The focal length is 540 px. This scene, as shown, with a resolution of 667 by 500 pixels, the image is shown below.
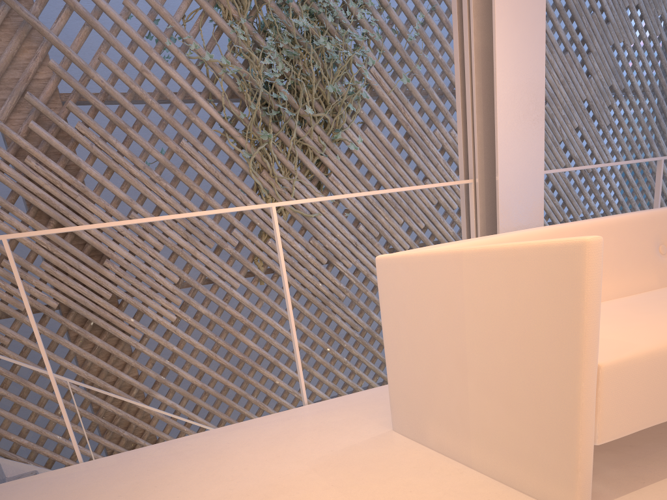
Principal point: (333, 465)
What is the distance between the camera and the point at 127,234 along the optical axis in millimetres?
2351

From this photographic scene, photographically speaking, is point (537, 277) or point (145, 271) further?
point (145, 271)

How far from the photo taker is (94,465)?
3.94 feet

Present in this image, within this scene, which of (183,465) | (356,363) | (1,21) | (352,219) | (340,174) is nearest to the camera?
(183,465)

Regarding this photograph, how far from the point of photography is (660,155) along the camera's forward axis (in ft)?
13.0

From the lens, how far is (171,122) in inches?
91.5

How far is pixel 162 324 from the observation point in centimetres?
253

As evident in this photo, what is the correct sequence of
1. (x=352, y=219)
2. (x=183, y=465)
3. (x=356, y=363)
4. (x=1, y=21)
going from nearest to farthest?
(x=183, y=465) → (x=1, y=21) → (x=356, y=363) → (x=352, y=219)

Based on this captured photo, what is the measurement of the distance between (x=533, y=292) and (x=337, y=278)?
240 centimetres

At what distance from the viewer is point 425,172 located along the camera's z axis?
3.02m

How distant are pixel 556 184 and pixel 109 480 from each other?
11.9 feet

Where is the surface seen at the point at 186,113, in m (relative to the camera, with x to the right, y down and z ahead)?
(-0.64, -1.54, 2.35)

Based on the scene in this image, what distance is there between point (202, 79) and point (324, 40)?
574 millimetres

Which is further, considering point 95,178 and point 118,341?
point 118,341

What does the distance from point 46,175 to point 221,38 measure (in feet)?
7.25

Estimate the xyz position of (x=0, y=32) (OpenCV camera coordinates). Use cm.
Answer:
(-126, -165, 204)

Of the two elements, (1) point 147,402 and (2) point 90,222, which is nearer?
(2) point 90,222

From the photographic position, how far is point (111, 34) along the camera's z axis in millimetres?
2139

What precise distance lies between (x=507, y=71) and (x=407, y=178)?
5.96 ft

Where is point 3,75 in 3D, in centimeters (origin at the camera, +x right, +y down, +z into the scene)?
(-128, -151, 207)

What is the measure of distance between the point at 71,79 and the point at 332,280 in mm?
1395

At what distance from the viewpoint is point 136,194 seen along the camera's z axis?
142 inches

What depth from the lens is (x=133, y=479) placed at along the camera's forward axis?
108 cm
